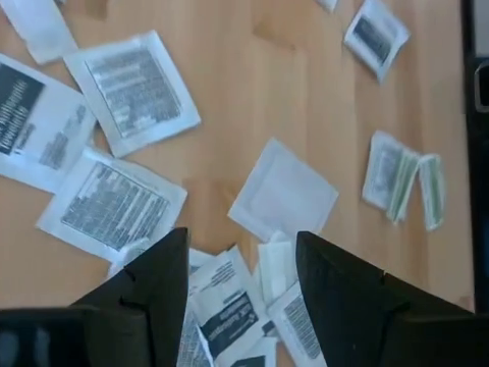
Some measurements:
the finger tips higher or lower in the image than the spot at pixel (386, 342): Higher.
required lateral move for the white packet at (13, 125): Left.
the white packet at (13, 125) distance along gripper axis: 51 millimetres.
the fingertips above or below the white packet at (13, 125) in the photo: Below.
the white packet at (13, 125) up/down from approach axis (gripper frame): 31 millimetres up.
